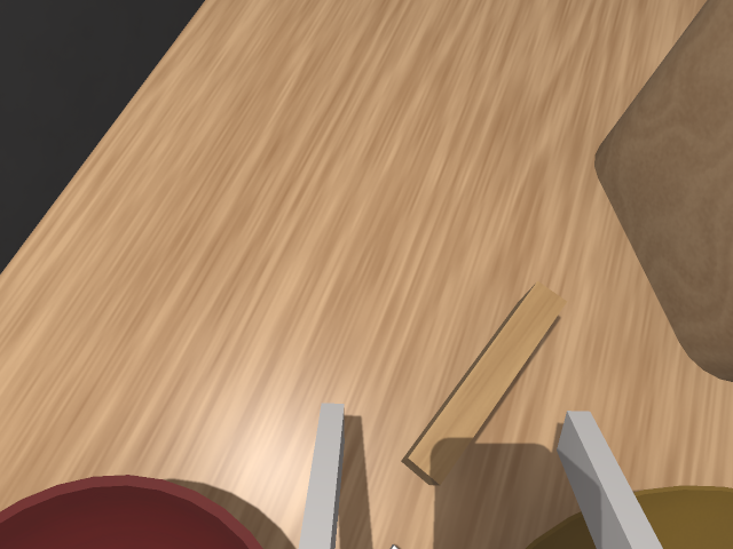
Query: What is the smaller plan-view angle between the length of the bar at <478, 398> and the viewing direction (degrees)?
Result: 35
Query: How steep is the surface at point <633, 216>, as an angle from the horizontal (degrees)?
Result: 90
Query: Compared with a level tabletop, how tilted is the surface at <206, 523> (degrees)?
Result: 60
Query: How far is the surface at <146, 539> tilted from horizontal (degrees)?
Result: 42
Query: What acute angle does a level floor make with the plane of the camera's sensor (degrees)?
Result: 23
